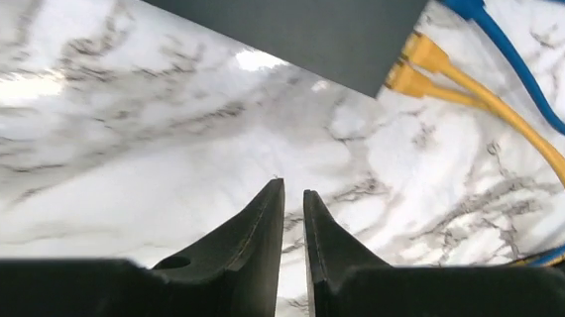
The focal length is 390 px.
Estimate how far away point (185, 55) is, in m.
0.15
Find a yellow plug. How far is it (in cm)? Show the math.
Position in the image: (422, 52)
Opposite edges: (418, 67), (434, 43)
Size in pixels = √((434 − 418)² + (67 − 43)²) = 29 px
True size ≈ 1.3 cm
Depth = focal length × true size ÷ size in pixels = 390 × 1.3 ÷ 29 = 17.5 cm
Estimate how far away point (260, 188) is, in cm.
19.6
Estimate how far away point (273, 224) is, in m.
0.12
